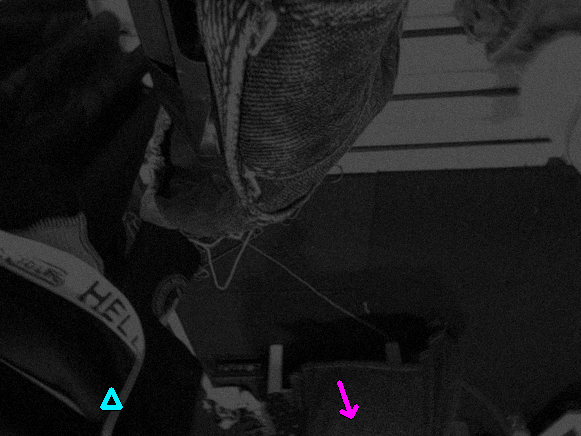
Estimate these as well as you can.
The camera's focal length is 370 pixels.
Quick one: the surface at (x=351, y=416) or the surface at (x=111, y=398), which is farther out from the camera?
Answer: The surface at (x=351, y=416).
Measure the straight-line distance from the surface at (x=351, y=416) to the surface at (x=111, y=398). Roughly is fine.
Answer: 93 centimeters.
